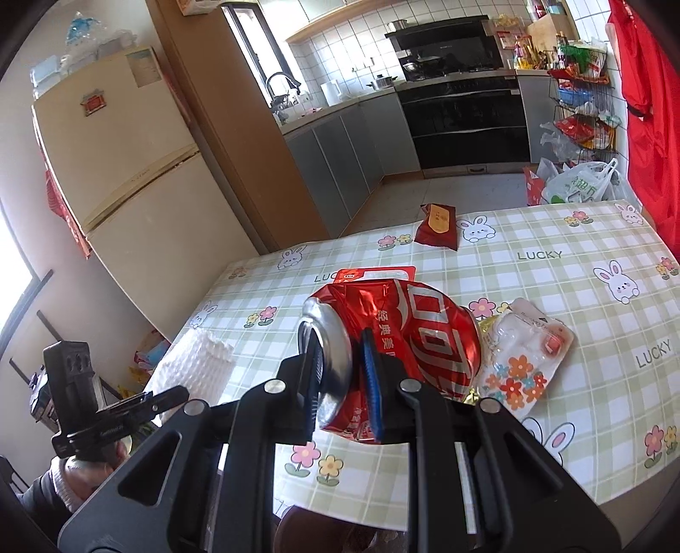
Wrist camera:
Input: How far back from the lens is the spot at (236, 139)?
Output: about 79.5 cm
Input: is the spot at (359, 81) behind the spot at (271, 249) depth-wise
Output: yes
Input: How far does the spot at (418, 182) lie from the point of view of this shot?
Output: about 195.6 cm
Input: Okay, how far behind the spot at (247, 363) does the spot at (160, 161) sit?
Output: about 16.6 cm
